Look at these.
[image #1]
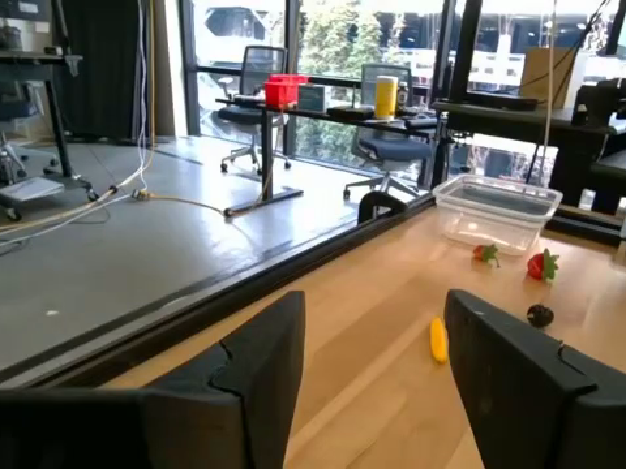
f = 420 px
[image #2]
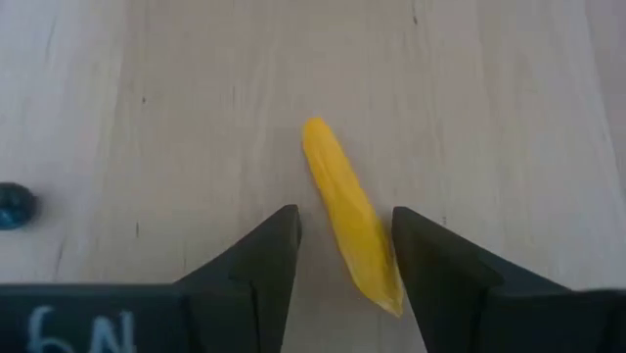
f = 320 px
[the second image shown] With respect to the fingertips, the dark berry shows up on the left side of the frame.
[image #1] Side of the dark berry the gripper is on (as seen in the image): left
